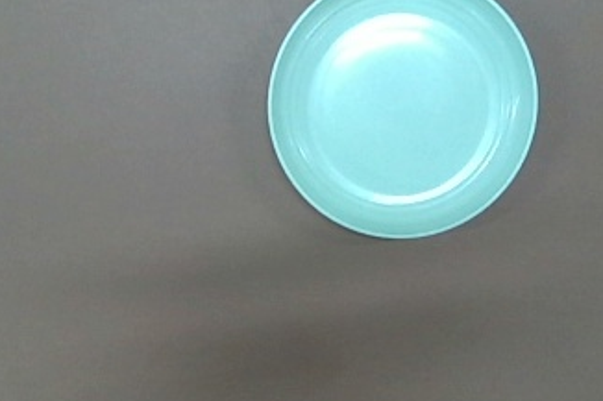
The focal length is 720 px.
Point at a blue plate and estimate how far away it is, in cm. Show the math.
Position in the image: (402, 89)
Endpoints: (306, 199), (498, 7)
Span in pixels = sqrt((498 - 306)**2 + (199 - 7)**2) = 272 px
Actual span ~ 19.6 cm
Distance from the camera = focal length * actual span / span in pixels = 720 * 19.6 / 272 = 51.9 cm
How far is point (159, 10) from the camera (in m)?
0.54
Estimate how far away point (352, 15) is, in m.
0.53
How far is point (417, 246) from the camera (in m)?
0.56
